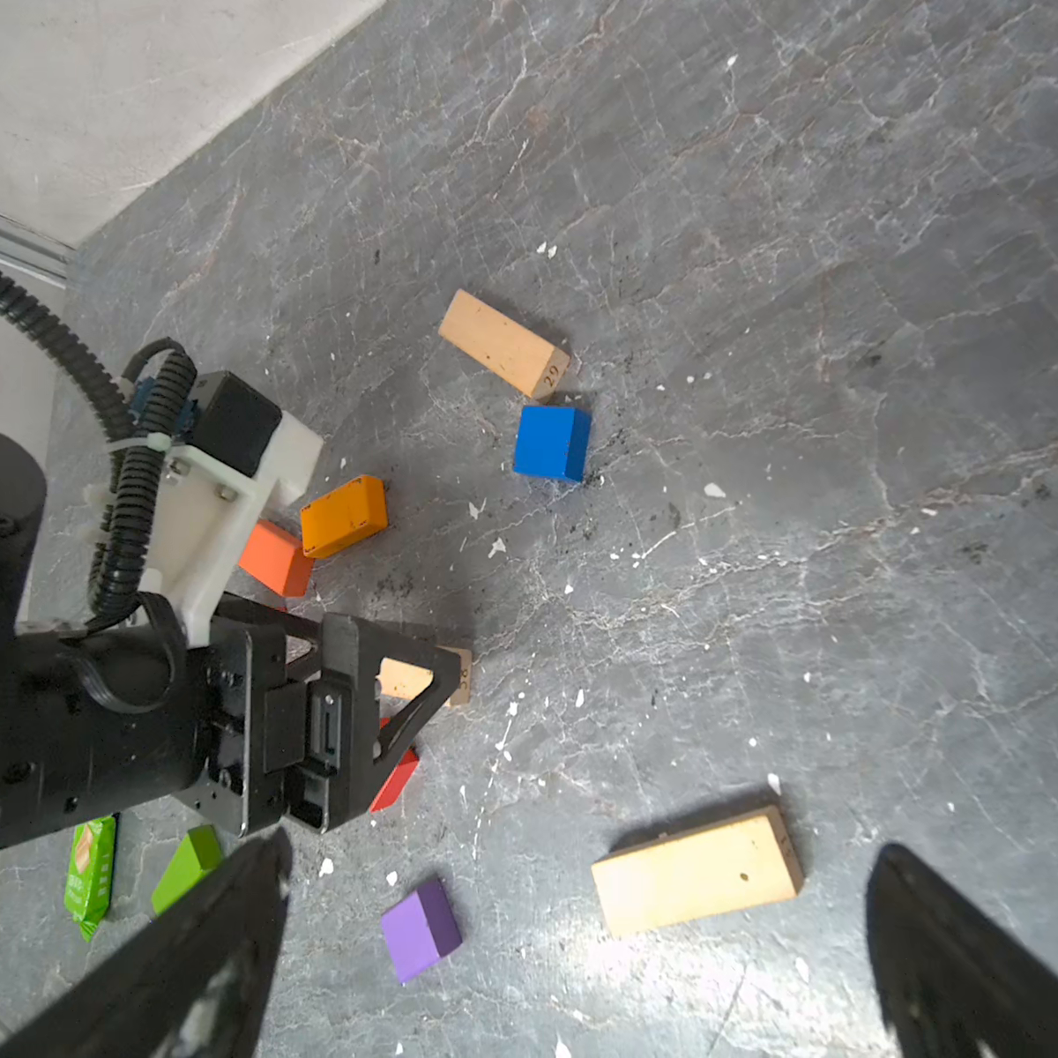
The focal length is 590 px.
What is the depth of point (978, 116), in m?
0.21
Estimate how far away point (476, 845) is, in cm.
28.0
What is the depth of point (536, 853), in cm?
26.3
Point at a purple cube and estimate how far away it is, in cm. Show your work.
Position in the image: (421, 935)
Edge pixels: (389, 949), (451, 909)
Apparent size = sqrt((451 - 389)^2 + (949 - 909)^2) = 74 px
Real size: about 3.4 cm
Distance from the camera = focal length * real size / apparent size = 590 * 3.4 / 74 = 27.1 cm
